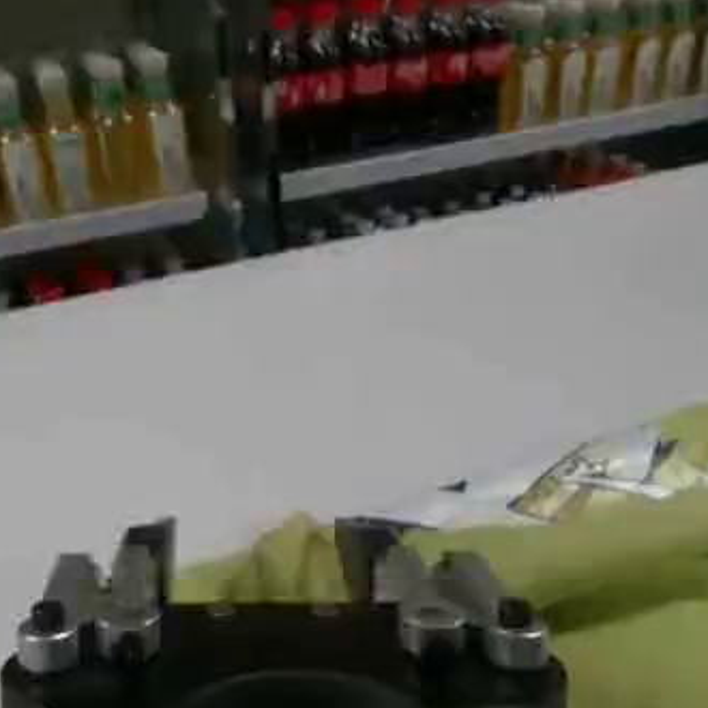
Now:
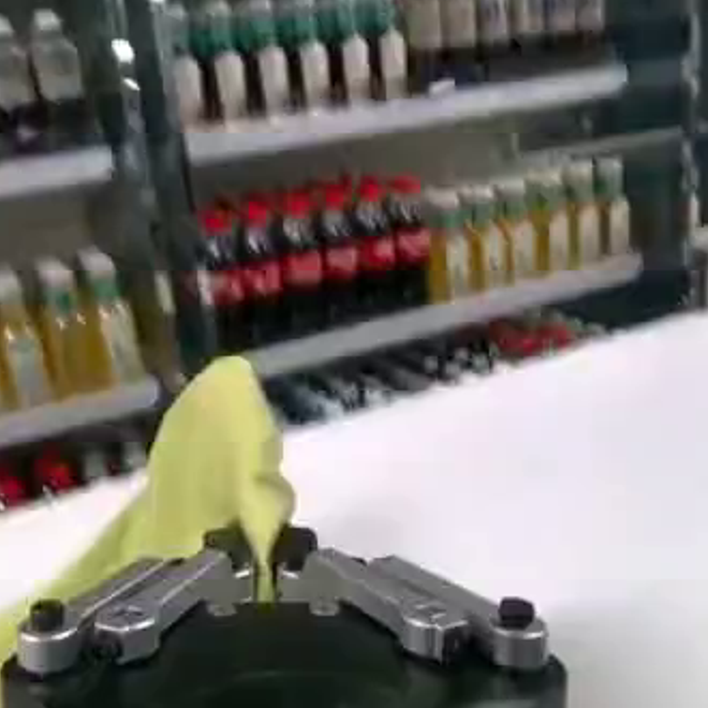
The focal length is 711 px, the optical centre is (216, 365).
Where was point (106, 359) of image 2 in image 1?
[154, 165]
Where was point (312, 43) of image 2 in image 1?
out of view
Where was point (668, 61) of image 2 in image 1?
out of view
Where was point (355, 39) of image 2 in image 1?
out of view
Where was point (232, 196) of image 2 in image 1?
out of view
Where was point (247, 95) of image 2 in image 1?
out of view
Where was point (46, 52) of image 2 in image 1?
out of view
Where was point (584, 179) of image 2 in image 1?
out of view
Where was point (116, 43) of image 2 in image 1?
out of view
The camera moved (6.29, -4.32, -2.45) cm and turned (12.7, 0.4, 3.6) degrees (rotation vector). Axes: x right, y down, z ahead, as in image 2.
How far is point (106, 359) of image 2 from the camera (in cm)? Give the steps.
Match in image 1: (154, 165)
Lens distortion: small
Without the rotation = (154, 165) rotated by (-12.7, -0.4, -3.6) degrees = (144, 332)
Parallax in x = 144 - 106 = 38 px
Pixels from centre = 144 - 216 = -72 px
Depth = (focal length * move right - pixels from centre * move ahead) / parallax = (711 * 6.29 - (-72) * (-2.45)) / 38 = (4472.19 - 176.4) / 38 = 4295.79 / 38 = 113.0 cm
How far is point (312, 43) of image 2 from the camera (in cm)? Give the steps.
Match in image 1: out of view, so can't triangulate
Depth: about 117.0 cm
